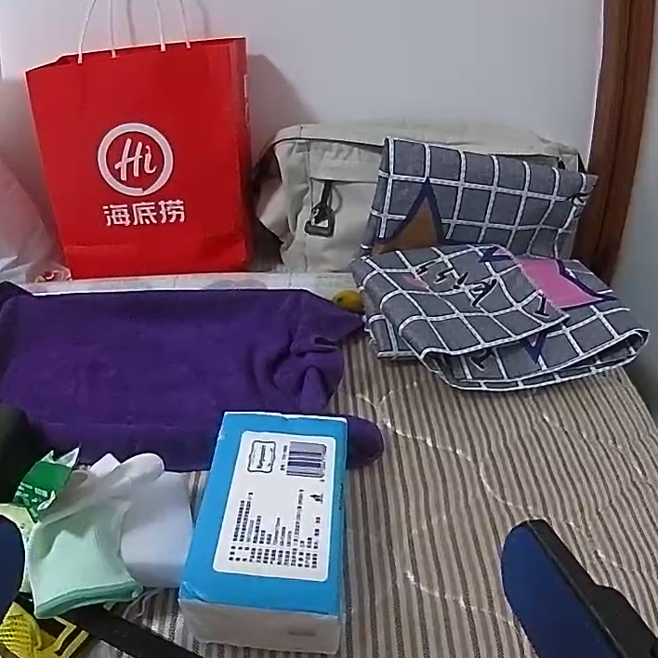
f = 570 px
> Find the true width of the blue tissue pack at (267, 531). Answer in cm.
8.9cm
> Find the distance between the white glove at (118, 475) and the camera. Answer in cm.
34.3cm
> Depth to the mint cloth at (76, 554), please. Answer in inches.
12.3in
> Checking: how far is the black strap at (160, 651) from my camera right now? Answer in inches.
12.5in
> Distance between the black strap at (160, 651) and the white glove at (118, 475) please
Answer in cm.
11.5cm
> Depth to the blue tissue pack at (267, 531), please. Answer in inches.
12.8in
